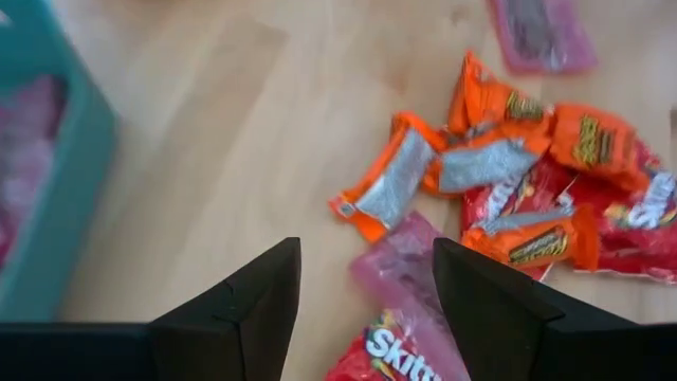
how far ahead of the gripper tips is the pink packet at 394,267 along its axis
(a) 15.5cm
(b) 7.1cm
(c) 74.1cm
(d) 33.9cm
(b)
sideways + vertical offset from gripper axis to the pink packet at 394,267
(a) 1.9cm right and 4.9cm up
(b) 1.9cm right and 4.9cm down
(b)
